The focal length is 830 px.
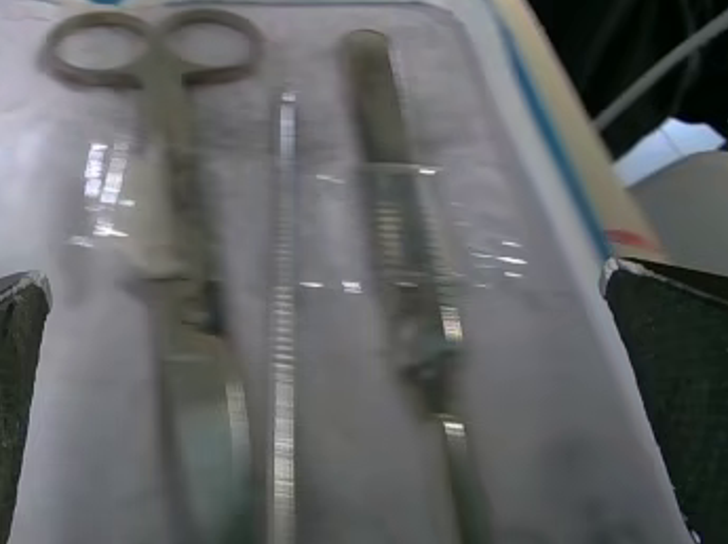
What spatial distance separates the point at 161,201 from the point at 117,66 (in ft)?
0.141

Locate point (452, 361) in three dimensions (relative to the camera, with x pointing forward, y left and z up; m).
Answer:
(0.121, -0.012, -0.012)

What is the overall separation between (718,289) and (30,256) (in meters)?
0.094

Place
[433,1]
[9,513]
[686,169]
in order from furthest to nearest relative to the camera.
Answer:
1. [686,169]
2. [433,1]
3. [9,513]

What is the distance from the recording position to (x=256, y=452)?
109mm

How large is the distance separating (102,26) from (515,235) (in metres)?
0.099

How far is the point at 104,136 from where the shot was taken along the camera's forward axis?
0.479 feet

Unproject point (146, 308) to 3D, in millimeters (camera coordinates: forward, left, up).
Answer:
(119, 32, -5)

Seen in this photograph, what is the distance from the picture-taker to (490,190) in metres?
0.148

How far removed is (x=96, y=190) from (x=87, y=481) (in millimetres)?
53

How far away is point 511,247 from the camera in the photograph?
13.8 cm

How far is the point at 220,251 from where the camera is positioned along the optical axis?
0.128 m

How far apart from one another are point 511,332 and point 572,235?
0.026 metres

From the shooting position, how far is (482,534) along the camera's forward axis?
106mm

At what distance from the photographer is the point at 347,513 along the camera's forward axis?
10.6cm

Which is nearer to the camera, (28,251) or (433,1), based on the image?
(28,251)

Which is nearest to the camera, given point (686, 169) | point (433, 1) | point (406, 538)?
point (406, 538)

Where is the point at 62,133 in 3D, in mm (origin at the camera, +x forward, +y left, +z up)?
(145, 55, 25)

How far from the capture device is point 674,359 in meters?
0.093

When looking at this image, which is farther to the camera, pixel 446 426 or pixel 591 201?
pixel 591 201

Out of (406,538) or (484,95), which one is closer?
(406,538)

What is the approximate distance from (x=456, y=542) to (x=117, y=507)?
41mm

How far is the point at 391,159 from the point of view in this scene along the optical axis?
0.149 m
